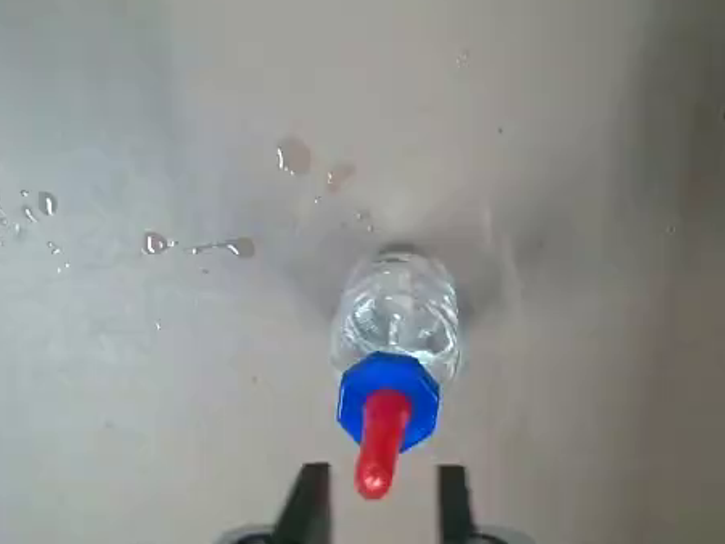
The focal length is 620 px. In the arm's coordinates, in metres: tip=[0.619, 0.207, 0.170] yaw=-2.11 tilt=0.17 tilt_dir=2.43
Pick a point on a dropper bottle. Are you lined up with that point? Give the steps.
Dropper bottle: at (394, 330)
Where the gripper would land: (395, 427)
Offset right in the image ≈ -0.004 m
Offset up in the image ≈ 0.011 m
Image right, in the arm's axes = (cos(yaw), sin(yaw)) = (cos(-2.11), sin(-2.11)) = (-0.513, -0.858)
Image up, in the arm's axes = (-sin(yaw), cos(yaw)) = (0.858, -0.513)
Move = offset right × image right + offset up × image up = -0.004 × (-0.513, -0.858) + 0.011 × (0.858, -0.513) = (0.011, -0.002) m
Target = tip + move = (0.619, 0.207) + (0.011, -0.002) = (0.630, 0.205) m
Length of the move = √(0.011² + (-0.002)²) = 0.011 m
Lined up (within 0.02 m)? 0.011 < 0.02, so yes
